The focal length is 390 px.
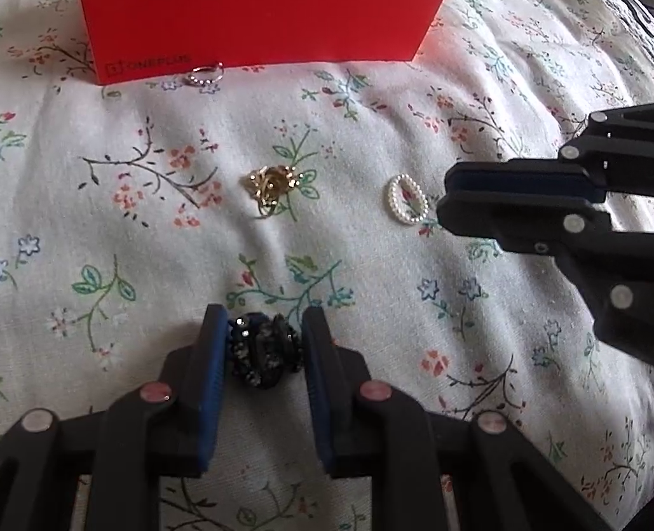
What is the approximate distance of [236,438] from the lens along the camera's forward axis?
10.9 cm

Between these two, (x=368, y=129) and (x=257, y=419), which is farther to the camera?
(x=368, y=129)

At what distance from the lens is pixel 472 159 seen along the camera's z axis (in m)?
0.18

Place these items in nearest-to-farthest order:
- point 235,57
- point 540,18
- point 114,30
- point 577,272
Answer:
point 577,272 < point 114,30 < point 235,57 < point 540,18

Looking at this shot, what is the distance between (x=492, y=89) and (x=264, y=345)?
201mm

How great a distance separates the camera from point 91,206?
12.2 cm

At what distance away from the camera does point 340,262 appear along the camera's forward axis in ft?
0.48

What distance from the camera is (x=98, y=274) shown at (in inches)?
4.59

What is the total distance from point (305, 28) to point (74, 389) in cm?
18.0

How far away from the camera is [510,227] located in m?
0.12

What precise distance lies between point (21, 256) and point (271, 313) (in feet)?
0.30

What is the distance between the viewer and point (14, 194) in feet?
0.37

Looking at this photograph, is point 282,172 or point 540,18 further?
point 540,18

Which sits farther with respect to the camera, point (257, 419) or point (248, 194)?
point (248, 194)

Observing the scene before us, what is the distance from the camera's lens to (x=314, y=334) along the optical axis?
0.11m

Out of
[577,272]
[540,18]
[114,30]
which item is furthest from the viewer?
[540,18]

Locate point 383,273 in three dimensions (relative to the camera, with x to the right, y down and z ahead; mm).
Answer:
(22, 3, 150)

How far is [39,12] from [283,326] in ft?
0.74

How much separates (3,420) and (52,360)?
29 millimetres

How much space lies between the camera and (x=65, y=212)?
4.64 inches

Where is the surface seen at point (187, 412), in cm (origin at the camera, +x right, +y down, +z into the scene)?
(-2.8, 3.1, 7.4)

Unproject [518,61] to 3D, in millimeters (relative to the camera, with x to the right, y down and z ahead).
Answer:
(159, -152, 252)

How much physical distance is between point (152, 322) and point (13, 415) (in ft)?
0.20
